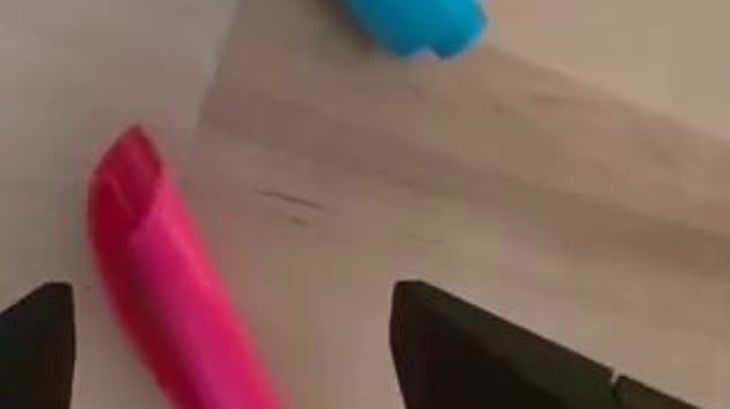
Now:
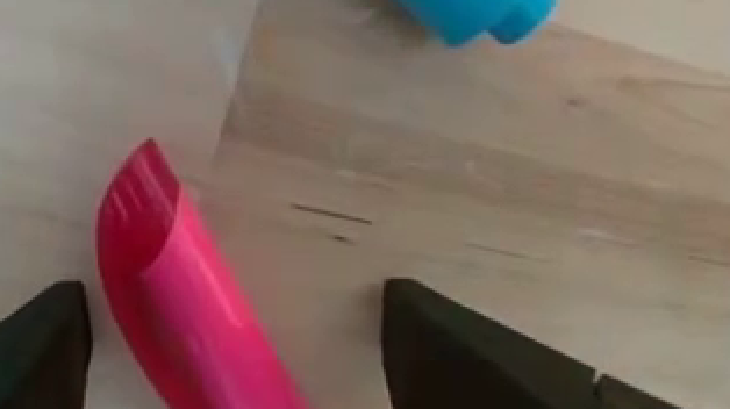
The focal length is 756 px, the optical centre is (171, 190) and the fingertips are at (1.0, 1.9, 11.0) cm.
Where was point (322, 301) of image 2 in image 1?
[280, 272]
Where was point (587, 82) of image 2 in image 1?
[508, 95]
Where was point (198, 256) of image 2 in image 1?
[178, 231]
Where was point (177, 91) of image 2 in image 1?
[160, 83]
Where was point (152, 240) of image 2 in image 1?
[137, 213]
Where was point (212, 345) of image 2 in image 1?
[185, 309]
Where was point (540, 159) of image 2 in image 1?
[467, 157]
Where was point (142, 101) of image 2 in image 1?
[128, 90]
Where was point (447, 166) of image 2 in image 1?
[390, 161]
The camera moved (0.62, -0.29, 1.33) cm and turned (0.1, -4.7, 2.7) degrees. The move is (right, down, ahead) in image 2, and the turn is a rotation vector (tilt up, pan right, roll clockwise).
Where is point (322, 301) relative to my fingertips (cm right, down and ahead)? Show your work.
Same point in image 1: (280, 272)
Lens distortion: small
With the camera's turn undone = (280, 272) rotated by (-0.1, 4.7, -2.7) degrees = (348, 268)
Parallax in y = 268 − 301 = -33 px
Pixels from centre = 268 − 190 = 78 px
Depth = (focal length × move down − pixels from centre × move ahead) ÷ parallax = (756 × (-0.29) − 78 × 1.33) ÷ (-33) = (-219.24 − 103.74) ÷ (-33) = -322.98 ÷ (-33) = 9.8 cm
Right of the camera = (x − centre x) × depth ÷ focal length = (322 − 171) × 9.8 ÷ 756 = 2.0 cm
Down from the camera = (y − centre y) × depth ÷ focal length = (301 − 190) × 9.8 ÷ 756 = 1.4 cm
From the fingertips = (right, down, depth) − fingertips = (2.0, 1.4, 9.8) − (1.0, 1.9, 11.0) = (1.0, -0.5, -1.2) cm
Between the fingers? yes
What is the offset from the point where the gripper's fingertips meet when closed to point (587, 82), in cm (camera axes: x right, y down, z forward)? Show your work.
Same point in image 1: (508, 95)
Lens distortion: small
With the camera's turn undone = (508, 95) rotated by (-0.1, 4.7, -2.7) degrees = (580, 75)
Parallax in x = 580 − 587 = -7 px, too small to triangulate
Depth by eye ≈ 10.0 cm
Right of the camera = (x − centre x) × depth ÷ focal length = (587 − 171) × 10.0 ÷ 756 = 5.5 cm
Down from the camera = (y − centre y) × depth ÷ focal length = (82 − 190) × 10.0 ÷ 756 = -1.4 cm
From the fingertips = (right, down, depth) − fingertips = (5.5, -1.4, 10.0) − (1.0, 1.9, 11.0) = (4.5, -3.3, -1.0) cm
Between the fingers? no
